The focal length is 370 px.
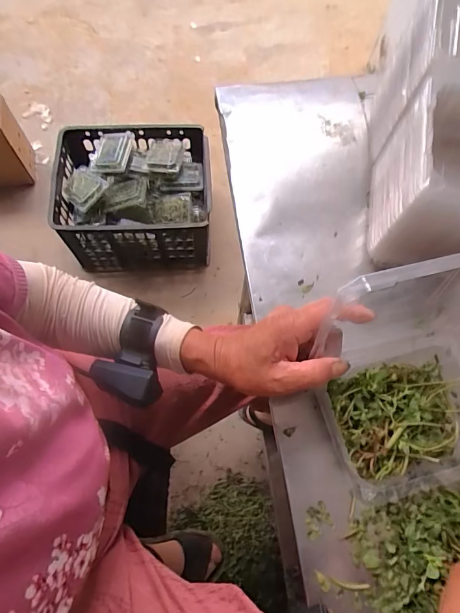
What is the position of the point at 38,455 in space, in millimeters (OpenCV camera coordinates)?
(-144, 112, 272)

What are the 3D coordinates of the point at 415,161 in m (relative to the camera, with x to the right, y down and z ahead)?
(0.141, -0.111, 0.291)

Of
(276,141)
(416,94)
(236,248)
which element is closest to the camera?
(416,94)

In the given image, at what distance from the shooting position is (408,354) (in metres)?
0.331

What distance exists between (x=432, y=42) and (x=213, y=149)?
1348 mm

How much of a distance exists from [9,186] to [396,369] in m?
1.540

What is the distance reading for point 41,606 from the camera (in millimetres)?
247

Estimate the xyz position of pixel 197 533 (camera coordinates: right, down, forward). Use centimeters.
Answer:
(-5.6, 39.2, 62.8)

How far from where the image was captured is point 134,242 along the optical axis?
3.771ft

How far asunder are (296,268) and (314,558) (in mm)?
274

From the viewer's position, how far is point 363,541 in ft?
1.020

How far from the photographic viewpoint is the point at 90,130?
3.965ft

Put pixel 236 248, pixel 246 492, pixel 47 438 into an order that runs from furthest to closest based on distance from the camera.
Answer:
1. pixel 236 248
2. pixel 246 492
3. pixel 47 438

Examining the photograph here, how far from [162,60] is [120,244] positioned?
3.400 feet

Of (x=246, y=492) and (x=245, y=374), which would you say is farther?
(x=246, y=492)

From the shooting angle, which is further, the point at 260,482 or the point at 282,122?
the point at 260,482

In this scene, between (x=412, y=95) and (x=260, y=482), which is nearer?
(x=412, y=95)

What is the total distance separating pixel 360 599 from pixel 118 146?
1260 mm

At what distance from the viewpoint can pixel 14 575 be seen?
226 mm

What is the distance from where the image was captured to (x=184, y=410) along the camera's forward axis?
502 mm

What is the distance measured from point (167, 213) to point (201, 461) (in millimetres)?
768

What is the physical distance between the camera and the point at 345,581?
300mm

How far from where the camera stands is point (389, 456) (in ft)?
1.045
